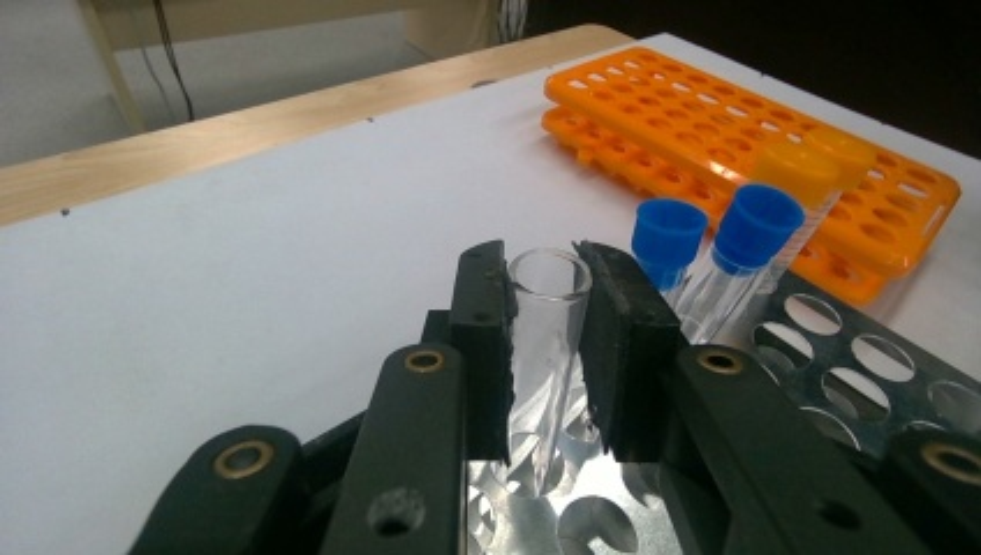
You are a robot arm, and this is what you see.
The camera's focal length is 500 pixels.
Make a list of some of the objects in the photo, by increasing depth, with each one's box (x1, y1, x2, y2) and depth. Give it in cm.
blue capped test tube: [632, 199, 708, 308], 11.4 cm
blue capped test tube: [676, 185, 805, 345], 11.4 cm
orange test tube rack: [541, 46, 960, 305], 32.5 cm

